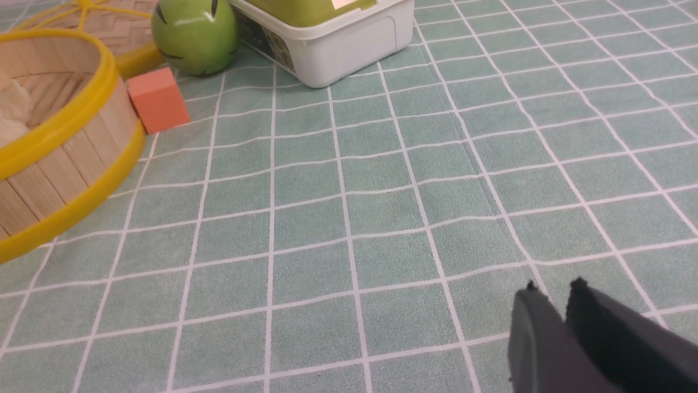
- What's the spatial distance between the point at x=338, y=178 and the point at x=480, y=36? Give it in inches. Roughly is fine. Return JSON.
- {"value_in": 9}
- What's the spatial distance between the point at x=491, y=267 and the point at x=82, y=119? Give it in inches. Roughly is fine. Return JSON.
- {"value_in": 11}
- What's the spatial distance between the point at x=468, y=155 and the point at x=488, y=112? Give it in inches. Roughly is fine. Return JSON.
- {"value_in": 2}
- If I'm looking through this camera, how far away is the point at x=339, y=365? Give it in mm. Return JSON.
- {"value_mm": 239}
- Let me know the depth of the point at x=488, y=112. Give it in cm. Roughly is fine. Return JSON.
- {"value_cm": 37}
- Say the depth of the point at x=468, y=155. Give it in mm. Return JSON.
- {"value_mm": 341}
